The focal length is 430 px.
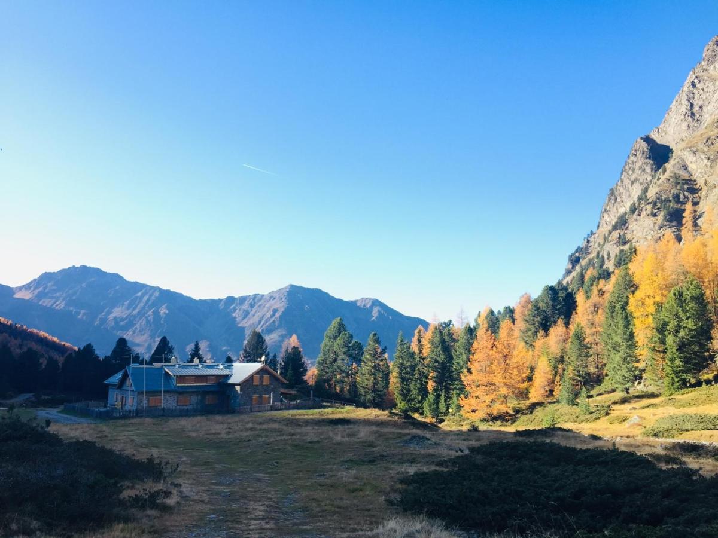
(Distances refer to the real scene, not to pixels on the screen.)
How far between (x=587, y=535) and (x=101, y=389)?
291 feet

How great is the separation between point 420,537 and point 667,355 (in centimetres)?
5239

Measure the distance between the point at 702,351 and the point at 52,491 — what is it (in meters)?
61.5

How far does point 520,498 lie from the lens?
1409 cm

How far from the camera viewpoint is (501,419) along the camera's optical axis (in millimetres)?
64250

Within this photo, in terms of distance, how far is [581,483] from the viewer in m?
14.3

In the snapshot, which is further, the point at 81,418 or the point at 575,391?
the point at 575,391

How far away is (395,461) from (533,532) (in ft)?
46.0

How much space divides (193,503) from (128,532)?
4575 millimetres

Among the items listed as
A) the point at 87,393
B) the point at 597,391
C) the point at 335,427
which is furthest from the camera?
the point at 87,393

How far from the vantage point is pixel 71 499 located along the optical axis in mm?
12086

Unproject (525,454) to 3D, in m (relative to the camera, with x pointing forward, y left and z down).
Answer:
(22.75, -8.87, 9.86)

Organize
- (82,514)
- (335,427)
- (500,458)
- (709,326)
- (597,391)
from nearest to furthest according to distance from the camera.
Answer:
(82,514) < (500,458) < (335,427) < (709,326) < (597,391)

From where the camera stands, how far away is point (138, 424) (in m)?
43.0

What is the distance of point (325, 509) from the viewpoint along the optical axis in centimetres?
1497

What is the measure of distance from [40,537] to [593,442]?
106 ft

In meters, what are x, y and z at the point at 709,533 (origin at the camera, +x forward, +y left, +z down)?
(8.60, -7.05, 5.33)

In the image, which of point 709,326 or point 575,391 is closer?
point 709,326

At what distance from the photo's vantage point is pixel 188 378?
58938mm

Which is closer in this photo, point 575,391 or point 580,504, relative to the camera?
point 580,504

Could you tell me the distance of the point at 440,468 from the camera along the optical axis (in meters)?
21.8

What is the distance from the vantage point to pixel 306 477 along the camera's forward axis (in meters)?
20.7

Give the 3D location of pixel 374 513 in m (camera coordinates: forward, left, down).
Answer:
(14.34, -0.53, 8.22)
